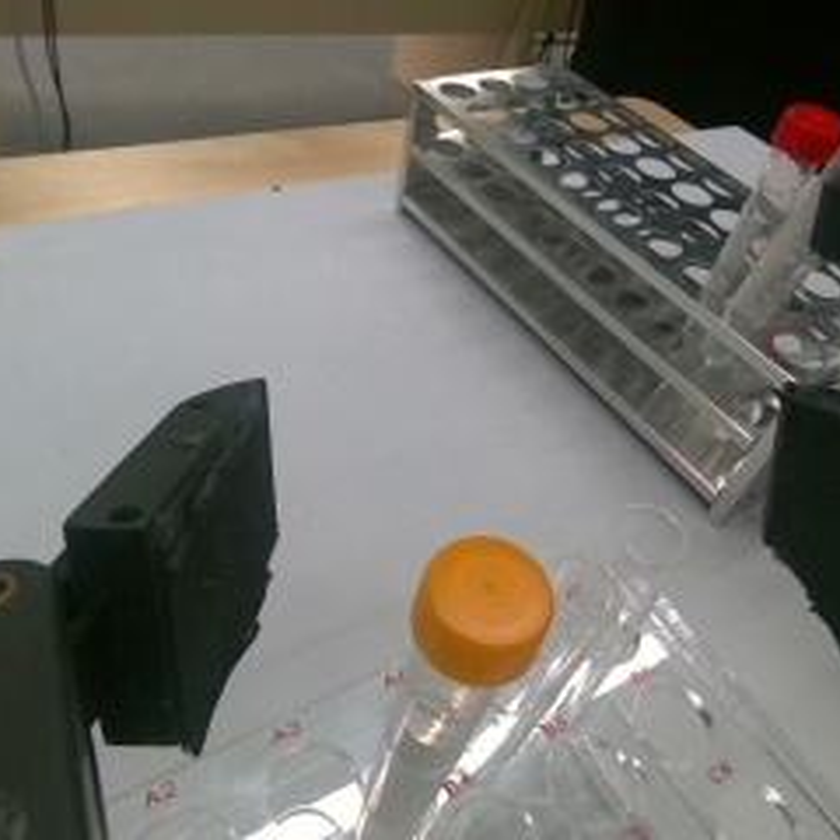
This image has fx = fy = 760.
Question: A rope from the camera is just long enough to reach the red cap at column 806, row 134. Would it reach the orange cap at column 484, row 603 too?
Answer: Yes

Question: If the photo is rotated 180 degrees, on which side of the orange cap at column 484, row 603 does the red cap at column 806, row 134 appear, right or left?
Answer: Left

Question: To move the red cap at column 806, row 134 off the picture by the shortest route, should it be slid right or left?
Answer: Right

